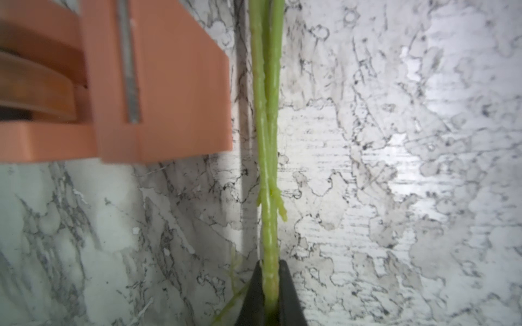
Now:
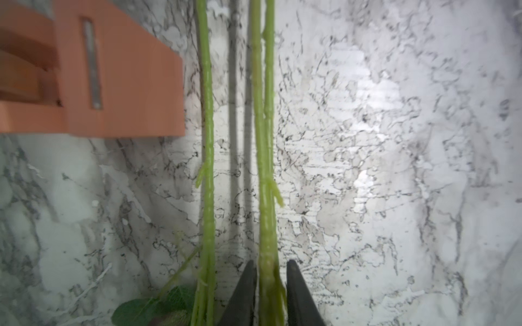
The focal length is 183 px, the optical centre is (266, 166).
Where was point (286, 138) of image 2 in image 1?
[364, 147]
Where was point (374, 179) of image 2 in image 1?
[502, 199]
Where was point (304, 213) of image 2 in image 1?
[391, 246]
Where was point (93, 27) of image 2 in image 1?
[128, 2]
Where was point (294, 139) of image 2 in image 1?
[376, 147]
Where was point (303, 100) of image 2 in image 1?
[388, 93]
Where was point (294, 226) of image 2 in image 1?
[376, 264]
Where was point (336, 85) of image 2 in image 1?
[439, 67]
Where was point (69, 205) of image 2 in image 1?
[111, 232]
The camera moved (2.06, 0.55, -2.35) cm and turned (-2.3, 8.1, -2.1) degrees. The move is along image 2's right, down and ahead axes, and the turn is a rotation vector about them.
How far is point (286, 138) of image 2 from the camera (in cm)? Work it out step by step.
Match in image 1: (364, 147)
Lens distortion: small
Without the rotation = (364, 147) rotated by (2.3, -8.1, 2.1) degrees = (334, 144)
Shift in x = 334 - 286 = 48 px
Pixels from centre = 334 - 266 = 68 px
Depth = (focal length * move right - pixels from centre * move ahead) / shift = (183 * 2.06 - 68 * (-2.35)) / 48 = (376.98 - (-159.8)) / 48 = 536.78 / 48 = 11.2 cm
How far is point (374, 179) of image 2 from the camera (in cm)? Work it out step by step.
Match in image 1: (502, 199)
Lens distortion: small
Without the rotation = (502, 199) rotated by (2.3, -8.1, 2.1) degrees = (441, 194)
Shift in x = 441 - 374 = 67 px
Pixels from centre = 441 - 266 = 175 px
Depth = (focal length * move right - pixels from centre * move ahead) / shift = (183 * 2.06 - 175 * (-2.35)) / 67 = (376.98 - (-411.25)) / 67 = 788.23 / 67 = 11.8 cm
